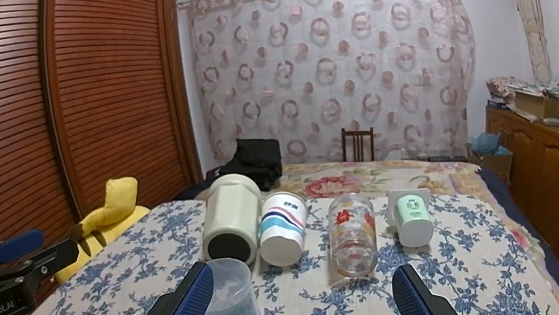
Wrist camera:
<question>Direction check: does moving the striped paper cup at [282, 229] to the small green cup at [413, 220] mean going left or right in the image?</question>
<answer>Right</answer>
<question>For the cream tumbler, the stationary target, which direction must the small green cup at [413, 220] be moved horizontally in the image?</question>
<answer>Left</answer>
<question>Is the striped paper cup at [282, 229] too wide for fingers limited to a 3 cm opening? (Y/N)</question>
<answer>Y</answer>
